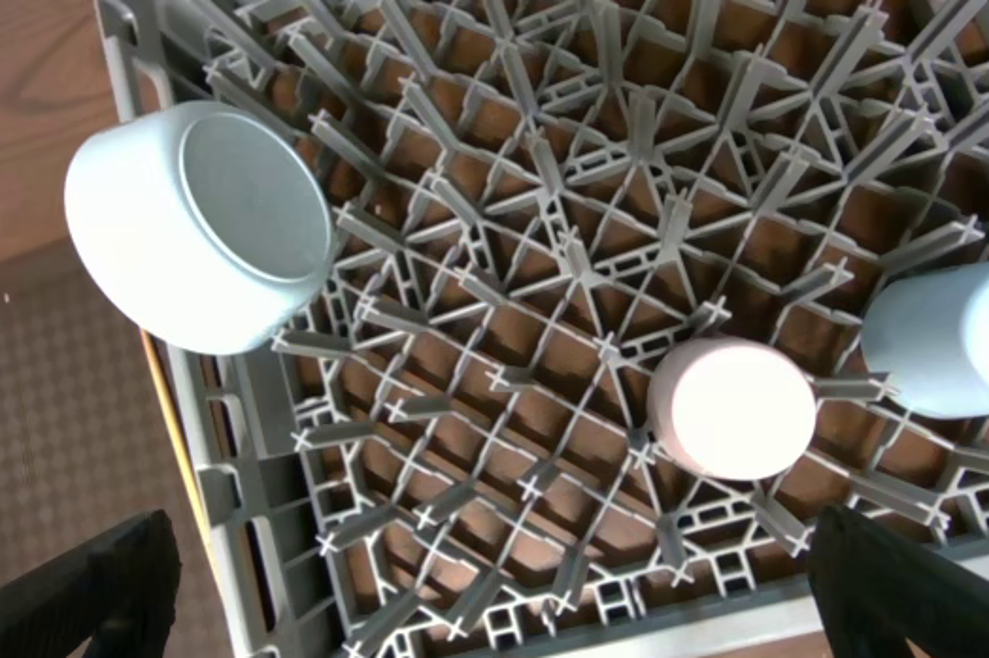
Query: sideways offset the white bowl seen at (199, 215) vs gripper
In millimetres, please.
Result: 120 millimetres to the left
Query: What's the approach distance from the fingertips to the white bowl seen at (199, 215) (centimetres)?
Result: 16.7 centimetres
